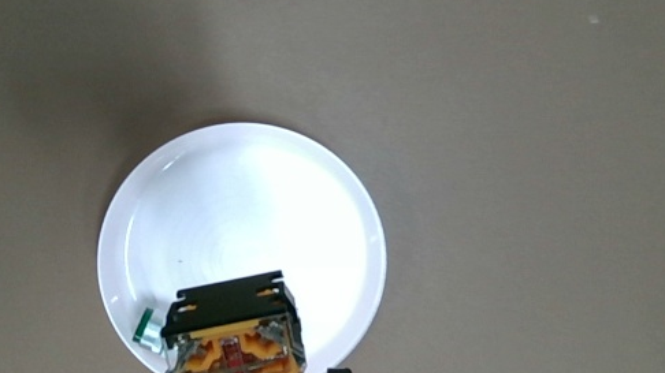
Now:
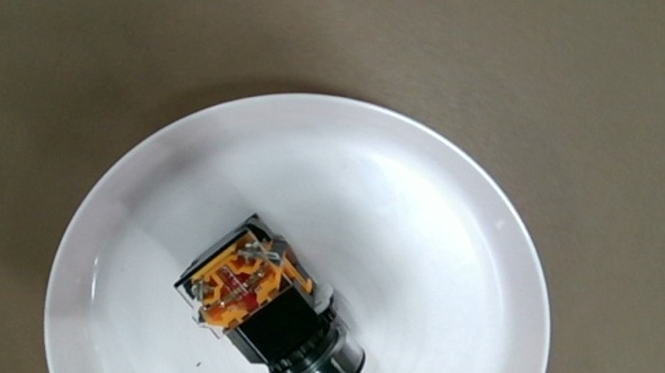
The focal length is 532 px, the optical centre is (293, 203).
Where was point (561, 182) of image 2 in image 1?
[410, 229]
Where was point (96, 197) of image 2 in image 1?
[170, 145]
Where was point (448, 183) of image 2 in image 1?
[353, 207]
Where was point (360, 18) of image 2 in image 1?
[340, 107]
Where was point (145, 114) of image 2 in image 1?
[209, 111]
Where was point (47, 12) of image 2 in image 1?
[179, 38]
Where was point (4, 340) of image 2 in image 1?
[69, 207]
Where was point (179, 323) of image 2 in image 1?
[180, 233]
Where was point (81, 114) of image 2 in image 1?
[174, 97]
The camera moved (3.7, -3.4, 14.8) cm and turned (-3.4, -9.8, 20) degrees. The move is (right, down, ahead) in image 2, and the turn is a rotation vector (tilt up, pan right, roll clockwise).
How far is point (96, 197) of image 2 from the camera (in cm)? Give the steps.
In image 1: (170, 145)
Lens distortion: small
Corrected for the turn = (170, 145) rotated by (3.4, 9.8, -20) degrees = (243, 145)
Parallax in x = 243 - 96 = 147 px
Pixels from centre = 243 - 293 = -50 px
Depth = (focal length × move right - pixels from centre × move ahead) / parallax = (532 × 3.7 - (-50) × 14.8) / 147 = (1968.4 - (-740)) / 147 = 2708.4 / 147 = 18.4 cm
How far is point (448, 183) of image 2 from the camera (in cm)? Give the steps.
In image 1: (353, 207)
Lens distortion: small
Corrected for the turn = (353, 207) rotated by (3.4, 9.8, -20) degrees = (438, 138)
Parallax in y = 138 - 183 = -45 px
Pixels from centre = 138 - 203 = -65 px
Depth = (focal length × move down - pixels from centre × move ahead) / parallax = (532 × (-3.4) - (-65) × 14.8) / (-45) = (-1808.8 - (-962)) / (-45) = -846.8 / (-45) = 18.8 cm
